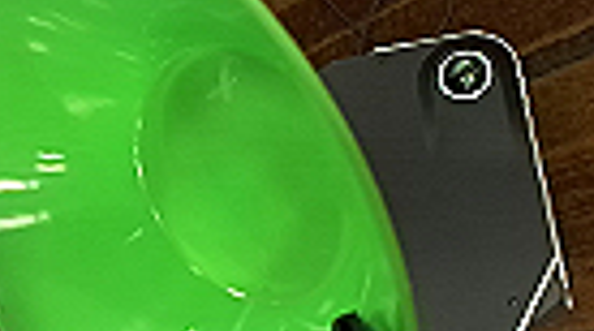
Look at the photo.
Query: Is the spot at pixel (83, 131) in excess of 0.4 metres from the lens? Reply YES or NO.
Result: NO
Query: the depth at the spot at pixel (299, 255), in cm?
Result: 16.9 centimetres or so.
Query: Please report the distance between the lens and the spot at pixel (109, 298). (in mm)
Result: Somewhere near 190 millimetres.
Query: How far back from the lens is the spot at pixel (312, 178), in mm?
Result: The depth is 159 millimetres.
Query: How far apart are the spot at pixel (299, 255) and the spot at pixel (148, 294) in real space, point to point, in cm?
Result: I'd say 7.4 centimetres.
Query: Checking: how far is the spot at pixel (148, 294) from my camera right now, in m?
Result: 0.183 metres from the camera.
